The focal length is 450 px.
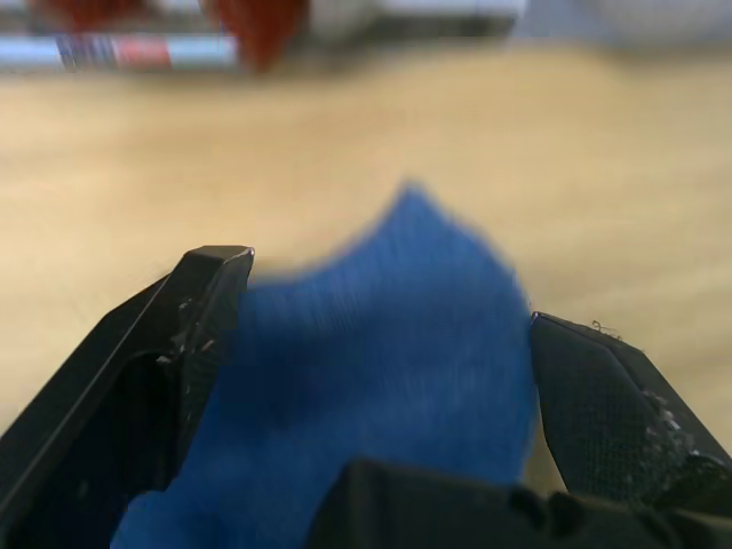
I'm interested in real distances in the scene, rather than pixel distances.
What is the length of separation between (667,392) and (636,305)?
57mm

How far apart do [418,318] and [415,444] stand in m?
0.028

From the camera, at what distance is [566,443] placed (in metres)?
0.083

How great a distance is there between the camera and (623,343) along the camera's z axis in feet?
0.258

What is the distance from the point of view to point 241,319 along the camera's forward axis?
0.102 m

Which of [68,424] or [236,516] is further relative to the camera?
[236,516]

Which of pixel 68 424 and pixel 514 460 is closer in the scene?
pixel 68 424

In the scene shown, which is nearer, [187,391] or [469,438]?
[187,391]

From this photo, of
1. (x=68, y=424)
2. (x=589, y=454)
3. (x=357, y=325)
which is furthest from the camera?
(x=357, y=325)

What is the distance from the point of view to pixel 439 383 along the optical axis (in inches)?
4.02

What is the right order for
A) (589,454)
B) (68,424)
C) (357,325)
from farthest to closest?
(357,325) > (589,454) > (68,424)

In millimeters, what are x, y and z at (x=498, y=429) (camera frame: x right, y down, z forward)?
(30, 34, 99)

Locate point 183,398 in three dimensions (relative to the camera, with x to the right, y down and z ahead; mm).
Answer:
(-26, 18, 64)

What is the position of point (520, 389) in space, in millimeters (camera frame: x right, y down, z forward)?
(35, 26, 101)

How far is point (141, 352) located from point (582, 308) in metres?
0.098

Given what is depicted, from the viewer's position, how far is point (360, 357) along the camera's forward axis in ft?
0.335

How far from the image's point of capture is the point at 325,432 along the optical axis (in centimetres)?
9.3

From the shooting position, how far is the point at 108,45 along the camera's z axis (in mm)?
124

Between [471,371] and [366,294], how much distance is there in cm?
3.0

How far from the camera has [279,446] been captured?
0.294 ft

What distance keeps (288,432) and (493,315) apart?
0.054 meters

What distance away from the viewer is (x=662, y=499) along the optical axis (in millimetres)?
61

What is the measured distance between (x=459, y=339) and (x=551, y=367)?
0.022 m
